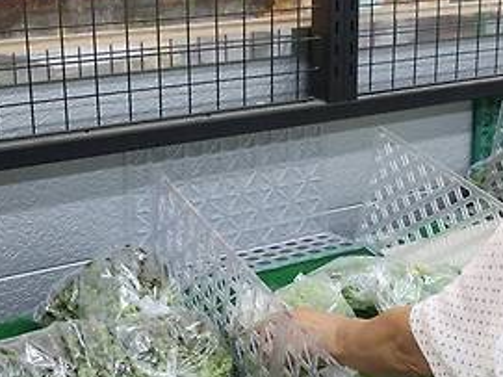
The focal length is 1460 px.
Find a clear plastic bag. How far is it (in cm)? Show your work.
Pixel: (366, 285)
Edge pixels: (277, 292), (457, 275)
Apparent span = sqrt((457 - 277)^2 + (292 - 275)^2) = 181 px
Actual span: about 20.2 cm
Depth = focal length * actual span / apparent span = 1460 * 20.2 / 181 = 162.9 cm
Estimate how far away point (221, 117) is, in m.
1.643
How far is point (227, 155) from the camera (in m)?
1.773
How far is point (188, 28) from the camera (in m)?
1.665
